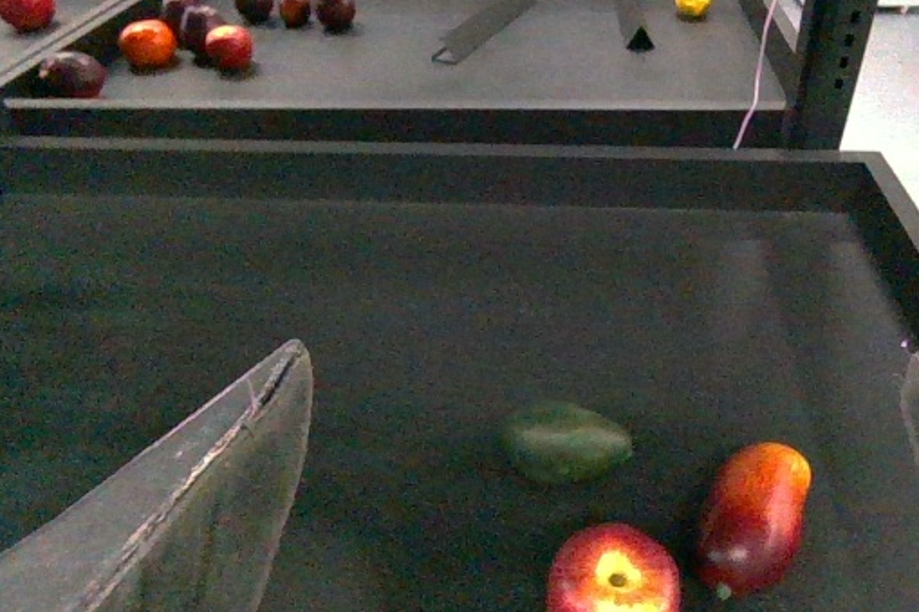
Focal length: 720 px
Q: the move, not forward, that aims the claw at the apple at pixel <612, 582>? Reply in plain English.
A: Correction is 3.0 cm right and 32.9 cm down.
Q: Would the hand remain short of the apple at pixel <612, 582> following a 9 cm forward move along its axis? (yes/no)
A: yes
